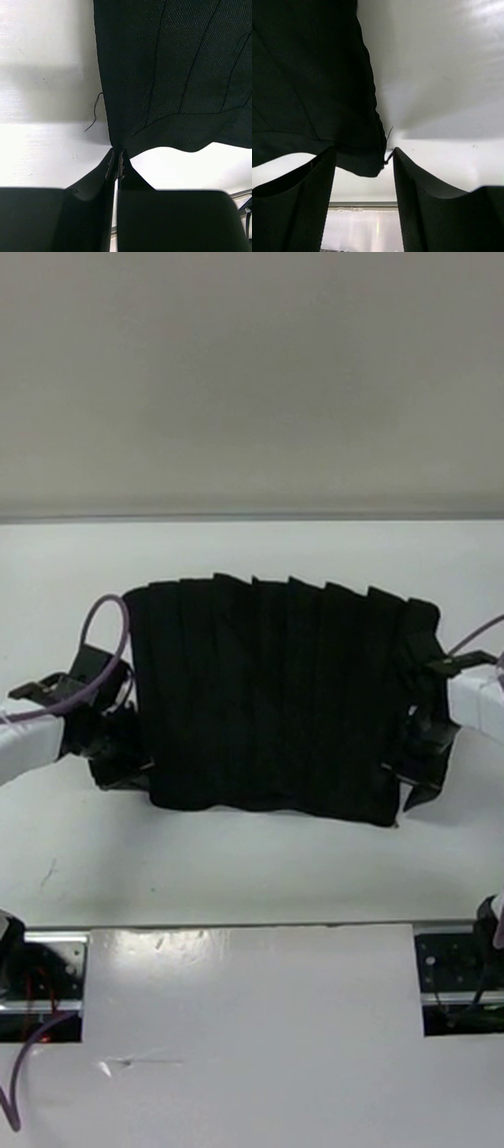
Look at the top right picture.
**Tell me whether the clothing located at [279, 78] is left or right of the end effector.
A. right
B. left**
B

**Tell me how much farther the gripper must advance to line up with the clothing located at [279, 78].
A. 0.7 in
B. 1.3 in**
A

